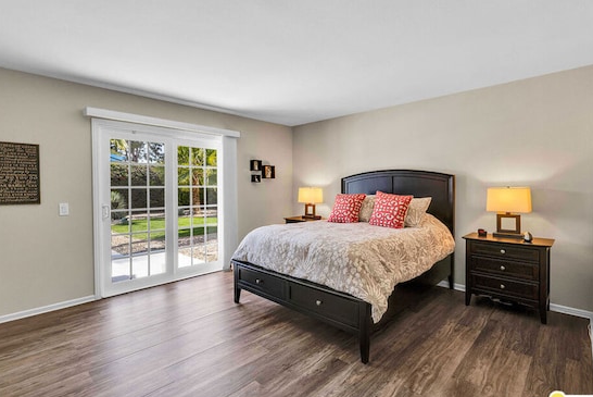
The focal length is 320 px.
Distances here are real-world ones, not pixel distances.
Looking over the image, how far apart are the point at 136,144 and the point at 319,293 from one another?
2.83 metres

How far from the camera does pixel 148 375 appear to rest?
2.11 meters

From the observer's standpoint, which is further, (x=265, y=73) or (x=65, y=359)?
(x=265, y=73)

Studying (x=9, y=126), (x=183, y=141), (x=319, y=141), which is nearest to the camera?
(x=9, y=126)

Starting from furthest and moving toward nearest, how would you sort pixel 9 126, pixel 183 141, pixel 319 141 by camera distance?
1. pixel 319 141
2. pixel 183 141
3. pixel 9 126

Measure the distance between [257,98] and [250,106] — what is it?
0.38 m

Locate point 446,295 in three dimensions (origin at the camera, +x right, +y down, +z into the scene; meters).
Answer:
(1.72, 1.11, 3.73)

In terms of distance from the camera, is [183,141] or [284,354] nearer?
[284,354]

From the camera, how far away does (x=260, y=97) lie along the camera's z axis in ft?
12.9

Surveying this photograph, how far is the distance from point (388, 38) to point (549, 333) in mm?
2781

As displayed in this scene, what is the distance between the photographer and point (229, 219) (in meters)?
4.70

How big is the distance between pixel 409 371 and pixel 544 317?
163cm

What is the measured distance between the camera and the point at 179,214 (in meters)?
4.21

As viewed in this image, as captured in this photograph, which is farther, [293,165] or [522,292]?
[293,165]

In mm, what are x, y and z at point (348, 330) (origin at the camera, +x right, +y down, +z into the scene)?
(385, 992, 2413)

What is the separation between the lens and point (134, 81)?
3.26 meters

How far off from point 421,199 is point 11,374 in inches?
160

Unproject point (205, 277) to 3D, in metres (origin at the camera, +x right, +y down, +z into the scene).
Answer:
(-1.27, 1.10, 4.36)

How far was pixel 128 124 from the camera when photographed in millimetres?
3654

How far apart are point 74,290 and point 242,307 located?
5.97 ft

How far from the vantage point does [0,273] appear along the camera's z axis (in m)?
2.82

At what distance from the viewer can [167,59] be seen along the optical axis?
8.98 ft

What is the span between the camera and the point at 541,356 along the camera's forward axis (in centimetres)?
241
